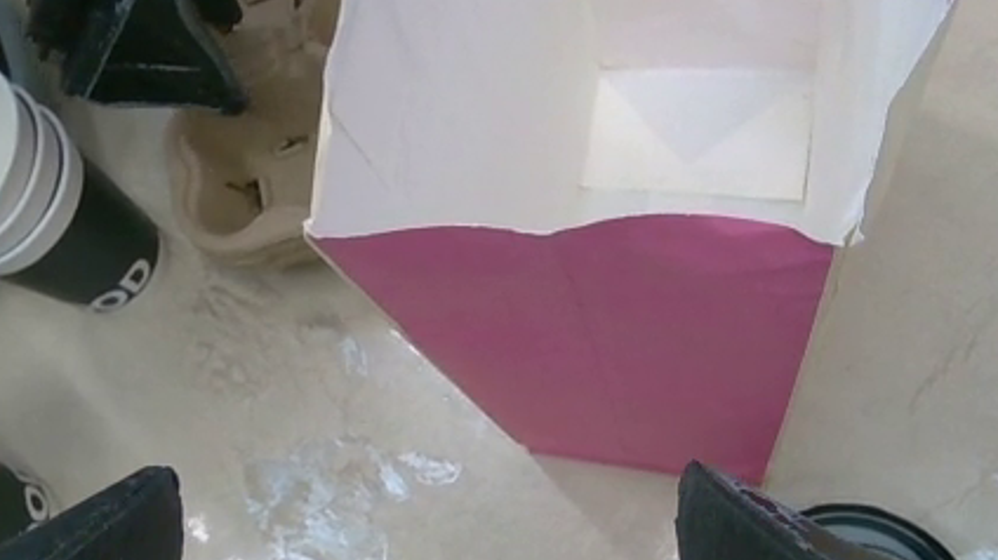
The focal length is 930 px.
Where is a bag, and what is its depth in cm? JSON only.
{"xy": [634, 43], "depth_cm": 46.1}
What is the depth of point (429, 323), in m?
0.25
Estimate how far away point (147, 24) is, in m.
0.38
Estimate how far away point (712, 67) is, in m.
0.47
